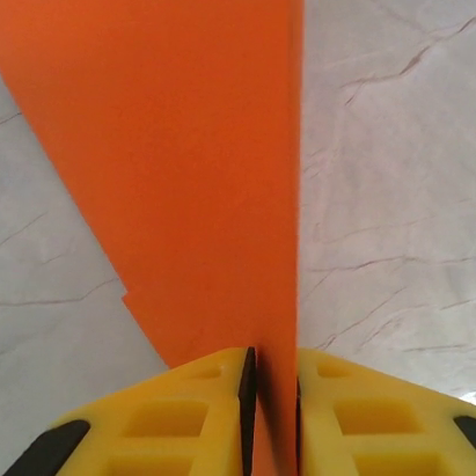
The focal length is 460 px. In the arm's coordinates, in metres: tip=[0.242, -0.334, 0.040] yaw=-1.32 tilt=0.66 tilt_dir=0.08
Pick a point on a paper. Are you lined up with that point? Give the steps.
Paper: at (168, 129)
Where the gripper would land if lowered straight down: (269, 371)
Offset right in the image ~ -0.023 m
Offset up in the image ~ 0.058 m
Image right, in the arm's axes = (cos(yaw), sin(yaw)) = (cos(-1.32), sin(-1.32)) = (0.248, -0.969)
Image up, in the arm's axes = (-sin(yaw), cos(yaw)) = (0.969, 0.248)
Move = offset right * image right + offset up * image up = -0.023 * (0.248, -0.969) + 0.058 * (0.969, 0.248) = (0.050, 0.037) m
New position = tip + move = (0.242, -0.334) + (0.050, 0.037) = (0.292, -0.297) m
Distance to move = sqrt(0.050**2 + 0.037**2) = 0.062 m
Lined up (within 0.02 m)? 0.062 >= 0.02, so no
